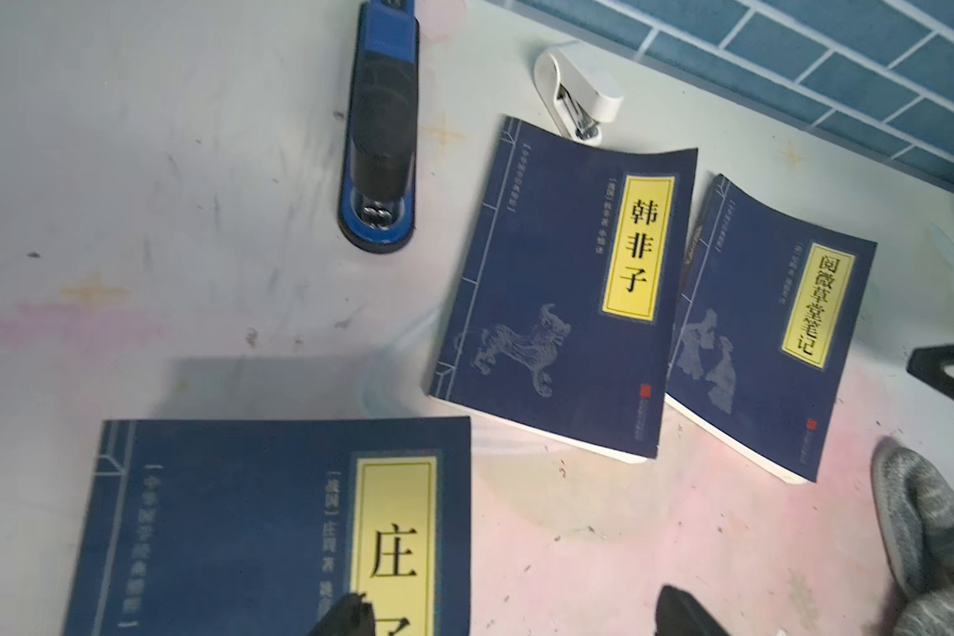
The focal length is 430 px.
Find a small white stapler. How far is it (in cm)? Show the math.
Position in the image: (578, 95)
Endpoints: (545, 49), (602, 125)
Span in the image = sqrt((602 - 545)^2 + (125 - 49)^2) = 95 px
Real span ≈ 6.2 cm
Depth = focal length * real span / span in the image = 430 * 6.2 / 95 = 28.1 cm
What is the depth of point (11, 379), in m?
0.17
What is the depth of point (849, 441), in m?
0.33
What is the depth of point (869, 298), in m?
0.38
